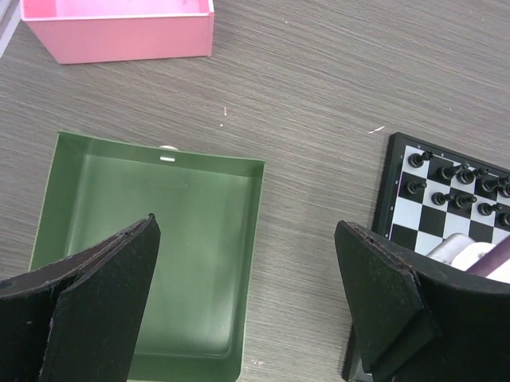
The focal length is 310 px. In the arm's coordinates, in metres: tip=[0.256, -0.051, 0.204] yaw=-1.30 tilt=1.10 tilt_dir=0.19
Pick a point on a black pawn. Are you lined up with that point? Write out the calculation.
Black pawn: at (417, 159)
Spot straight below the gripper: (221, 247)
Gap right in the picture: about 0.218 m
Gap up in the picture: about 0.099 m
Picture right, in the arm's axes = (cos(yaw), sin(yaw)) = (cos(-1.30), sin(-1.30)) = (0.267, -0.964)
Picture up, in the arm's axes = (-sin(yaw), cos(yaw)) = (0.964, 0.267)
Move = gap right * picture right + gap up * picture up = 0.218 * (0.267, -0.964) + 0.099 * (0.964, 0.267) = (0.154, -0.184) m
New position = tip + move = (0.256, -0.051) + (0.154, -0.184) = (0.410, -0.235) m
Length of the move = sqrt(0.154^2 + (-0.184)^2) = 0.240 m
Lined up (within 0.02 m)? 0.240 >= 0.02, so no
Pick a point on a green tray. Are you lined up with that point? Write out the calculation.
Green tray: at (105, 186)
Spot straight below the gripper: (221, 247)
Gap right in the picture: about -0.122 m
Gap up in the picture: about 0.062 m
Picture right, in the arm's axes = (cos(yaw), sin(yaw)) = (cos(-1.30), sin(-1.30)) = (0.267, -0.964)
Picture up, in the arm's axes = (-sin(yaw), cos(yaw)) = (0.964, 0.267)
Move = gap right * picture right + gap up * picture up = -0.122 * (0.267, -0.964) + 0.062 * (0.964, 0.267) = (0.027, 0.134) m
New position = tip + move = (0.256, -0.051) + (0.027, 0.134) = (0.283, 0.083) m
Length of the move = sqrt(0.027^2 + 0.134^2) = 0.137 m
Lined up (within 0.02 m)? 0.137 >= 0.02, so no
